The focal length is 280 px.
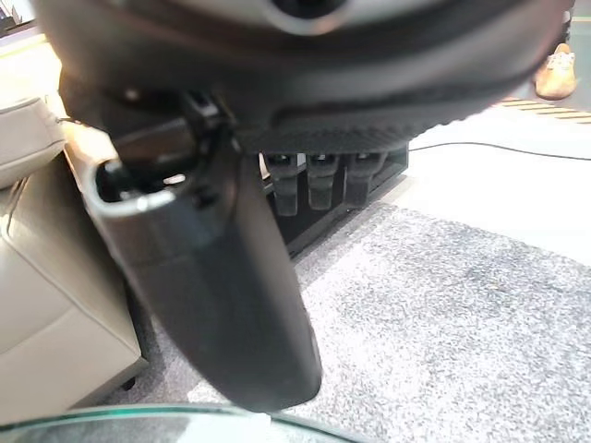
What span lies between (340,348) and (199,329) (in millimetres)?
420

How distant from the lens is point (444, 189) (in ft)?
2.21

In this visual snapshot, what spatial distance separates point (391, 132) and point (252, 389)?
84 mm

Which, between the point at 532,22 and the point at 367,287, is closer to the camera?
the point at 532,22

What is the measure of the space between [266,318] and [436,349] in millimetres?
426

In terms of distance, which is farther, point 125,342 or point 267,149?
point 125,342

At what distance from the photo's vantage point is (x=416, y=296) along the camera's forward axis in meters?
0.48

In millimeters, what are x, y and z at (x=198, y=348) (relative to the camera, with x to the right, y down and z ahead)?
(-26, 33, 76)

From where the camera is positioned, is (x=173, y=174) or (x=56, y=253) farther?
(x=56, y=253)

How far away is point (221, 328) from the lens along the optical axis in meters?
0.07

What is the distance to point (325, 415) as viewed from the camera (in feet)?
1.23

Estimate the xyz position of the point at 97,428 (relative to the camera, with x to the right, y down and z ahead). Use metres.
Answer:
(-0.083, 0.086, 0.117)

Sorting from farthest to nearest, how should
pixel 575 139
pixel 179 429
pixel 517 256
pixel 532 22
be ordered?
pixel 575 139
pixel 517 256
pixel 179 429
pixel 532 22

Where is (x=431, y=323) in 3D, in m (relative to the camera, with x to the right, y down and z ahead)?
(0.220, 0.152, 0.437)

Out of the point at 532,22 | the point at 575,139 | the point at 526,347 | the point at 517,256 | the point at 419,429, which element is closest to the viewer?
the point at 532,22

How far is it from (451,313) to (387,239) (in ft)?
0.65

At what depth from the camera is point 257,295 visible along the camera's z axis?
0.07 meters

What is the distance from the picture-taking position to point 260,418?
0.10 m

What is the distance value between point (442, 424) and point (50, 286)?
51.3cm

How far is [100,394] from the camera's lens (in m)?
0.43

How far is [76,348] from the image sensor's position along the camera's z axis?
381 mm

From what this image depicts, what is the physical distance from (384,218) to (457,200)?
0.17m

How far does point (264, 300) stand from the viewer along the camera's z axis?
75 mm
